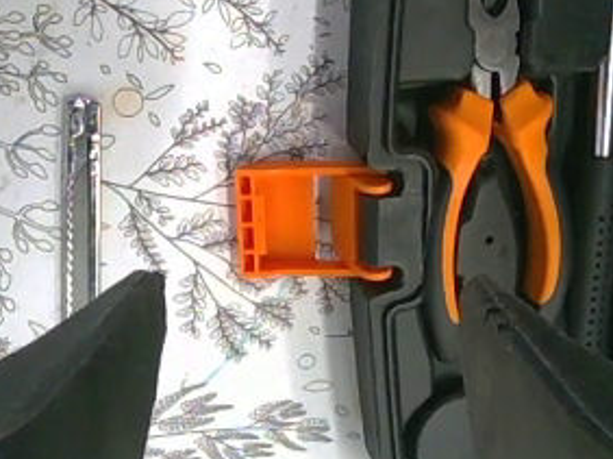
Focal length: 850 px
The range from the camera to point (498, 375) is 11.9 cm.
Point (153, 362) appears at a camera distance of 14.2 cm.
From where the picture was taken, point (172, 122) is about 25.8 cm away.
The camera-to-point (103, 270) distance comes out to 26.6 cm.
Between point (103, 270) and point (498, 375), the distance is 17.3 cm.
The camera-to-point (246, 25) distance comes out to 25.6 cm.
